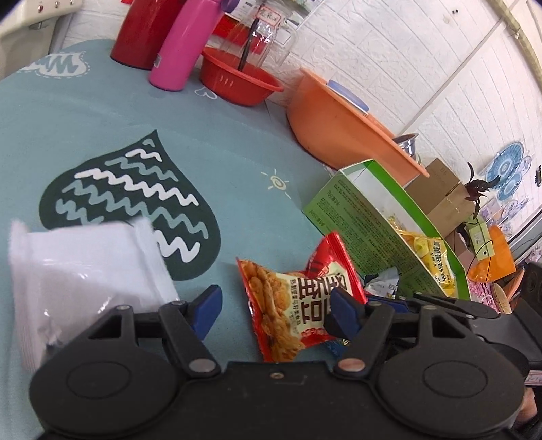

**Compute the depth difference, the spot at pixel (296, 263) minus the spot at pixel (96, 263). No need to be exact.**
103 mm more distance.

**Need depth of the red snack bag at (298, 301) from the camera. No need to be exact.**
Its depth is about 148 mm.

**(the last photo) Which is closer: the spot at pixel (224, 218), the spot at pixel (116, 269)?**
That would be the spot at pixel (116, 269).

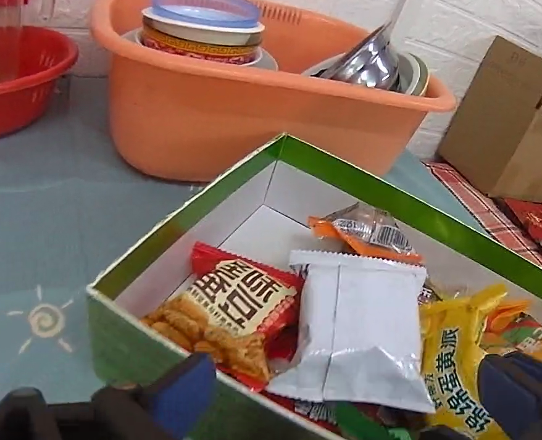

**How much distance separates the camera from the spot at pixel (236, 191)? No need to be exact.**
303 mm, roughly.

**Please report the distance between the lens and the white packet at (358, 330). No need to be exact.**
Around 203 mm.

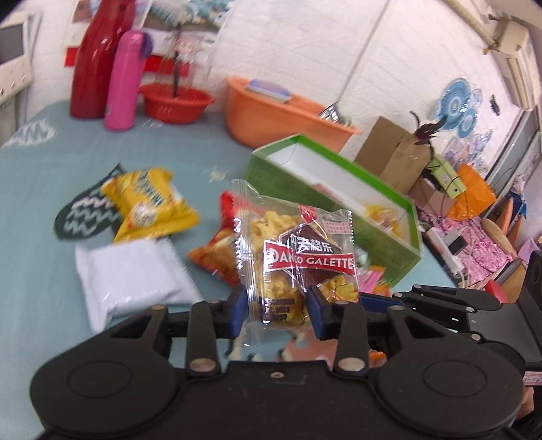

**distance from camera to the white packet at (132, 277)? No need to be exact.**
169 mm from the camera.

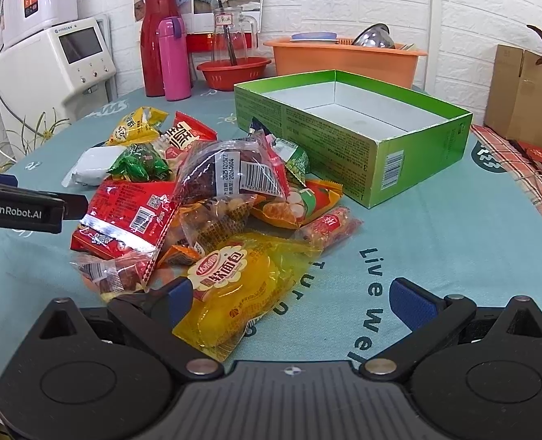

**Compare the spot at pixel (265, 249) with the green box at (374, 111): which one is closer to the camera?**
That's the spot at pixel (265, 249).

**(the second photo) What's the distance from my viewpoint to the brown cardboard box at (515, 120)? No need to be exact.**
Close to 641 mm.

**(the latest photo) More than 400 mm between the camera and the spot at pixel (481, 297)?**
no

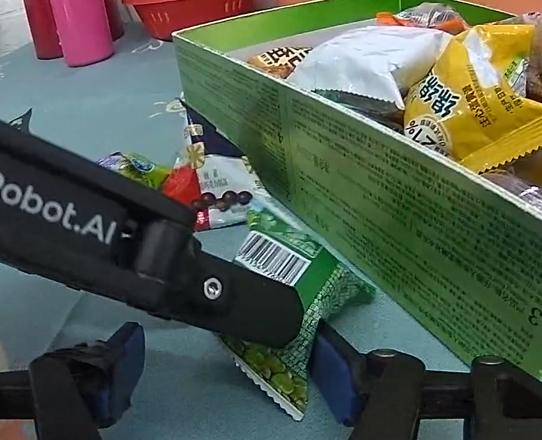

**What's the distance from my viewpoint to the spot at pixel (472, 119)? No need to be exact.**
Its depth is about 164 mm.

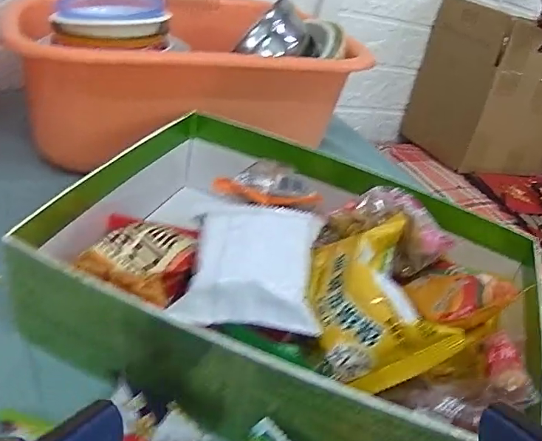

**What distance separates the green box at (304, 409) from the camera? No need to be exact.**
222 mm or so.

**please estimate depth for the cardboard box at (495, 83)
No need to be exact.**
I'd say 711 mm.

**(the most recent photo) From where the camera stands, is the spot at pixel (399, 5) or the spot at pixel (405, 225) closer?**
The spot at pixel (405, 225), it seems.

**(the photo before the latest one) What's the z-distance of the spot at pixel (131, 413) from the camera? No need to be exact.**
About 146 mm.

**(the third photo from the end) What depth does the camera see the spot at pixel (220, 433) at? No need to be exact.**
Somewhere near 40 mm.

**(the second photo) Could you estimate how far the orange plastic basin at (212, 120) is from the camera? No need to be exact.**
The orange plastic basin at (212, 120) sits about 323 mm away.

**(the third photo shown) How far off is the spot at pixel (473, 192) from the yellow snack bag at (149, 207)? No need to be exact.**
Looks like 1433 mm.

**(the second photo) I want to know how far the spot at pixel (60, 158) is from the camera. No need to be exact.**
The depth is 359 mm.

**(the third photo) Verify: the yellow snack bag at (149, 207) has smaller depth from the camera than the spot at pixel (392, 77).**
yes

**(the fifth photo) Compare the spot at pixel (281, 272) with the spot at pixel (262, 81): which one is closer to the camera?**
The spot at pixel (281, 272) is nearer the lens.

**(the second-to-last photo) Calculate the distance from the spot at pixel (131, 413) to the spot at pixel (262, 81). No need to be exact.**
Roughly 141 mm in a straight line.

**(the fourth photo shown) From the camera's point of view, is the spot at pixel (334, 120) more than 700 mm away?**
no

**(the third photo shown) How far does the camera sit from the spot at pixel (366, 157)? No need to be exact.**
Estimated at 904 mm.

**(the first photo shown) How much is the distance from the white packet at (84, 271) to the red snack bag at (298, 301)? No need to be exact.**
It comes to 133 mm.

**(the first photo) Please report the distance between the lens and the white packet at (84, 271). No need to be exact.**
About 119 mm.

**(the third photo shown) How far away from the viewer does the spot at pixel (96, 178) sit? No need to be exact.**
Its depth is about 270 mm.

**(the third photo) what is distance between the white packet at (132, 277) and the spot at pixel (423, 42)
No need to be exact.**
About 1100 mm, straight-line.

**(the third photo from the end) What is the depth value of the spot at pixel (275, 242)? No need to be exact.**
192 mm or so.

